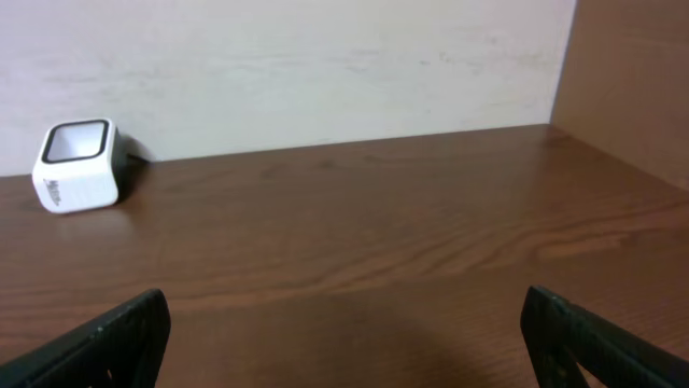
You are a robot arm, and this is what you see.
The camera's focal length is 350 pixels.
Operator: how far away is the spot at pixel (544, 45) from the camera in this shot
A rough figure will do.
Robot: 60 centimeters, roughly.
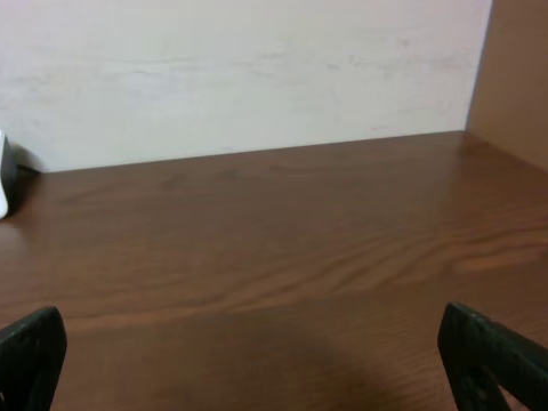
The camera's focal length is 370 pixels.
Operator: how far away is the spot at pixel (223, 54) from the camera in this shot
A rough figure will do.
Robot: 53 centimeters, roughly.
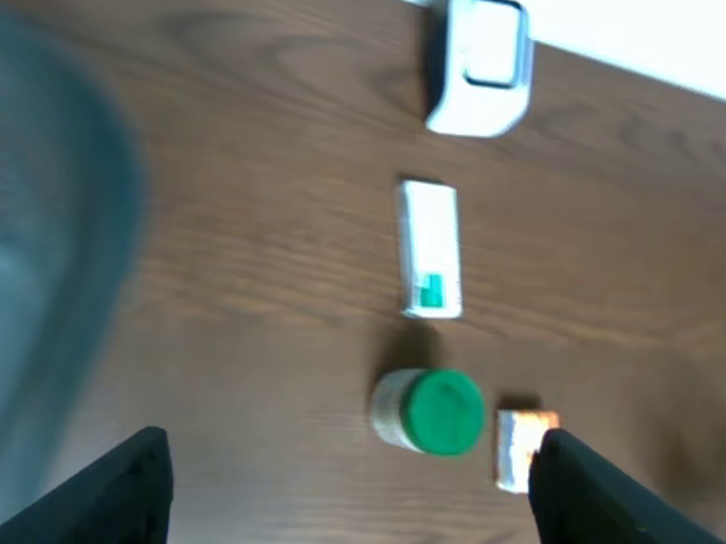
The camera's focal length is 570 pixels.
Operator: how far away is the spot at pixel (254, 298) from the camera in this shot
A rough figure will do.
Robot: 48 centimeters, roughly.
